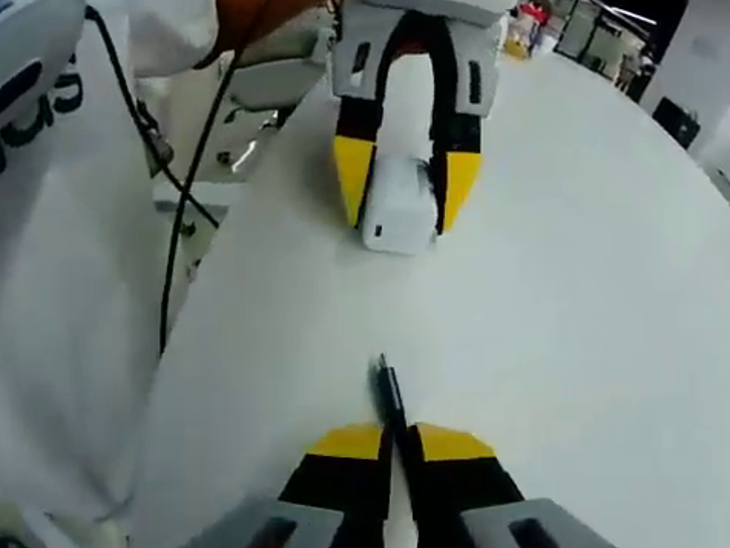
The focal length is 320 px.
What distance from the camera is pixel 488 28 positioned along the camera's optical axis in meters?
0.138

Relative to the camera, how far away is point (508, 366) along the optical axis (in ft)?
0.477

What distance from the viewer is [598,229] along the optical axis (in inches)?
9.09

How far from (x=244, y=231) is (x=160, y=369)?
9.2cm

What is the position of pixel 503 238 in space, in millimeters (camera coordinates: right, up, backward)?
(93, 24, -202)

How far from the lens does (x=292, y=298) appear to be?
0.514 ft

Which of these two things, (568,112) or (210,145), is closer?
(568,112)

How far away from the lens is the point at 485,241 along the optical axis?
0.198 m

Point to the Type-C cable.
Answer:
(384, 390)

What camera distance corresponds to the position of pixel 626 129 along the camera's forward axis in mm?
526

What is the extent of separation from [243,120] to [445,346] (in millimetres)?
1923

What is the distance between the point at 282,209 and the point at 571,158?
33.3cm

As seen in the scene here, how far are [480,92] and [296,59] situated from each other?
1542 millimetres

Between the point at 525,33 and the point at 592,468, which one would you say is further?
the point at 525,33

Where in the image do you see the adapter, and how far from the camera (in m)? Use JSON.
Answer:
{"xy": [401, 201], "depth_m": 0.153}

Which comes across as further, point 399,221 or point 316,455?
point 399,221

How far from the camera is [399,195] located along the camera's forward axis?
0.154 m

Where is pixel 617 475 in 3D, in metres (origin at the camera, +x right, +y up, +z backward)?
(0.131, -0.107, -0.106)

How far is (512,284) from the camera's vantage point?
178 millimetres
